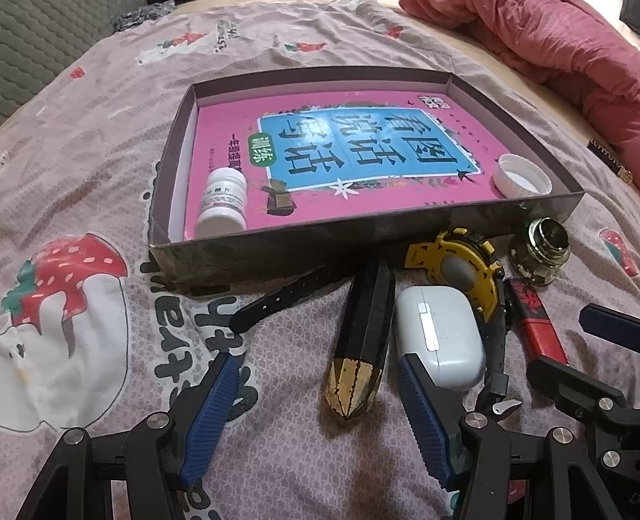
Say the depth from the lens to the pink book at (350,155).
~22.4 centimetres
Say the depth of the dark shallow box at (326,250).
~15.6 centimetres
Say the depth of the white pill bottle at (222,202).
~15.1 centimetres
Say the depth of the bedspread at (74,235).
~17.5 centimetres
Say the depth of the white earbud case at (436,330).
~13.5 centimetres
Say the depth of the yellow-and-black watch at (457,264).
~15.6 centimetres
